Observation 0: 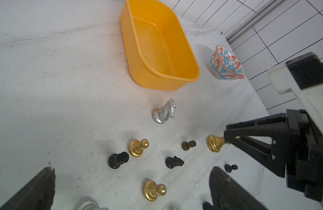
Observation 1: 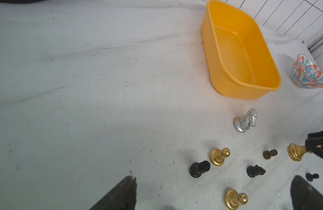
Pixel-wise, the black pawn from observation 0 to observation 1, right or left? right
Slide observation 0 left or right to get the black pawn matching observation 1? right
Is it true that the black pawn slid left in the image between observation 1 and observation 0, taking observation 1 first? yes
